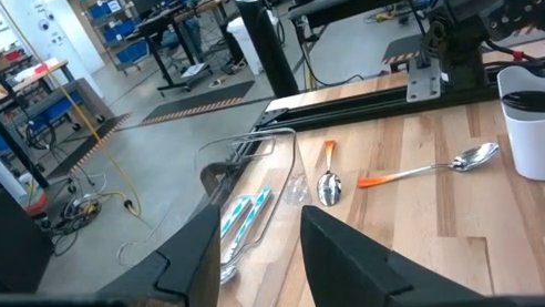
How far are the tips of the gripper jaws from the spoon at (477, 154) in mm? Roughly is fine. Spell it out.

Four hundred forty-eight millimetres

